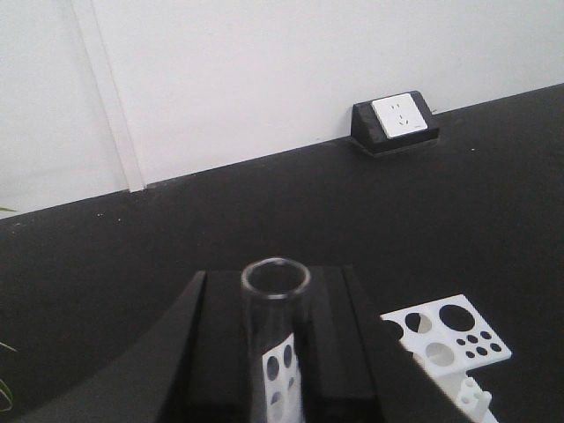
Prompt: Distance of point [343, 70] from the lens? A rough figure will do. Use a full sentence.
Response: The camera is separated from point [343, 70] by 81 cm.

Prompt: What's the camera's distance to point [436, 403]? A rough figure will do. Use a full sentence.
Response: From the viewpoint of this photo, point [436, 403] is 7 cm away.

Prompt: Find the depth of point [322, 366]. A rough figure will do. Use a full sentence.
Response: The z-distance from the camera to point [322, 366] is 9 cm.

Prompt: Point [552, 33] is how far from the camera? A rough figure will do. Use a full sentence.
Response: The distance between the lens and point [552, 33] is 94 cm.

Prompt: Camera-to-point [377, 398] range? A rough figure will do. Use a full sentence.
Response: The depth at point [377, 398] is 7 cm.

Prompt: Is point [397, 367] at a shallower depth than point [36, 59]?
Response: Yes.

